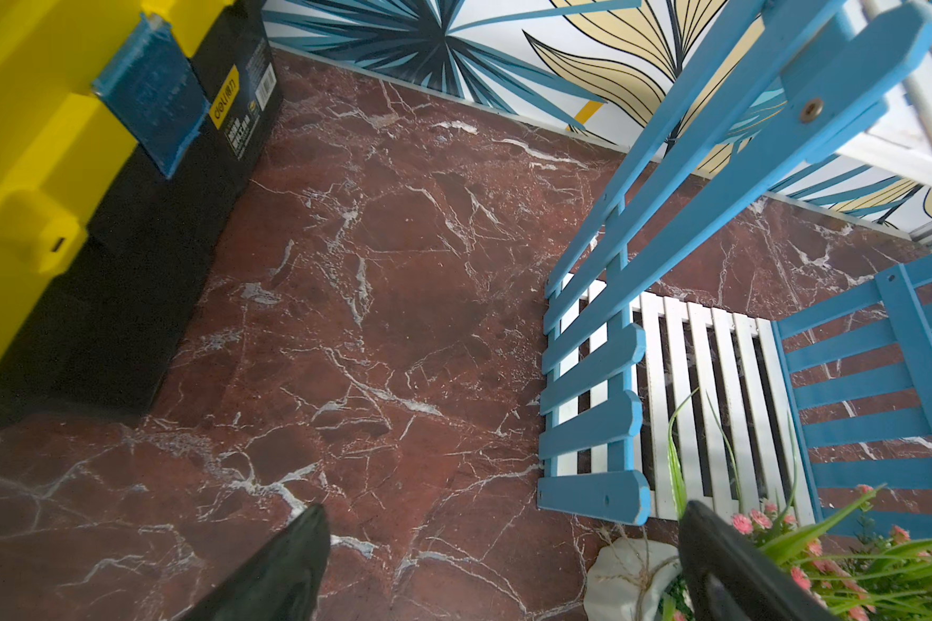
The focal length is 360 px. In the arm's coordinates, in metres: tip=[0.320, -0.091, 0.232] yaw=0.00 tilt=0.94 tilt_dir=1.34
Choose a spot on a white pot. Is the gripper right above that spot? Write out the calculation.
White pot: at (616, 573)
Going straight down, the gripper lands at: (423, 500)
Gap right in the image ≈ 0.140 m
Gap up in the image ≈ -0.046 m
Image right, in the arm's axes = (cos(yaw), sin(yaw)) = (cos(0.00), sin(0.00)) = (1.000, 0.000)
Image up, in the arm's axes = (-sin(yaw), cos(yaw)) = (0.000, 1.000)
Move = gap right × image right + gap up × image up = 0.140 × (1.000, 0.000) + (-0.046) × (0.000, 1.000) = (0.140, -0.046) m
Target = tip + move = (0.320, -0.091) + (0.140, -0.046) = (0.460, -0.137) m
Distance to move = √(0.140² + (-0.046)²) = 0.147 m
Lined up (within 0.02 m)? 0.147 ≥ 0.02, so no
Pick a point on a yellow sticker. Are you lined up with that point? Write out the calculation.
Yellow sticker: at (232, 84)
Going straight down, the gripper lands at: (423, 500)
Gap right in the image ≈ -0.188 m
Gap up in the image ≈ 0.292 m
Image right, in the arm's axes = (cos(yaw), sin(yaw)) = (cos(0.00), sin(0.00)) = (1.000, 0.000)
Image up, in the arm's axes = (-sin(yaw), cos(yaw)) = (0.000, 1.000)
Move = gap right × image right + gap up × image up = -0.188 × (1.000, 0.000) + 0.292 × (0.000, 1.000) = (-0.188, 0.292) m
Target = tip + move = (0.320, -0.091) + (-0.188, 0.292) = (0.132, 0.201) m
Distance to move = √((-0.188)² + 0.292²) = 0.347 m
Lined up (within 0.02 m)? 0.347 ≥ 0.02, so no
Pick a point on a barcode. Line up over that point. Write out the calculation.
Barcode: at (267, 84)
Going straight down, the gripper lands at: (423, 500)
Gap right in the image ≈ -0.183 m
Gap up in the image ≈ 0.343 m
Image right, in the arm's axes = (cos(yaw), sin(yaw)) = (cos(0.00), sin(0.00)) = (1.000, 0.000)
Image up, in the arm's axes = (-sin(yaw), cos(yaw)) = (0.000, 1.000)
Move = gap right × image right + gap up × image up = -0.183 × (1.000, 0.000) + 0.343 × (0.000, 1.000) = (-0.183, 0.343) m
Target = tip + move = (0.320, -0.091) + (-0.183, 0.343) = (0.137, 0.252) m
Distance to move = √((-0.183)² + 0.343²) = 0.389 m
Lined up to begin with (within 0.02 m)? 0.389 ≥ 0.02, so no
